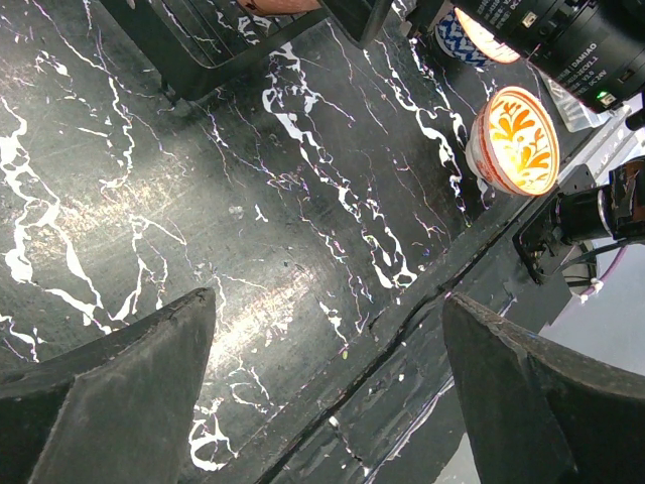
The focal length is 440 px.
If you had to point to where the dish rack near column 201, row 37 isn't, would you point left or right of centre?
1: right
2: left
-> 1
Suppose a fan blew on the dish rack near column 201, row 37 from the side that faces away from the centre of the picture. Which way would it get pushed, right or left?
1: right
2: left
-> 1
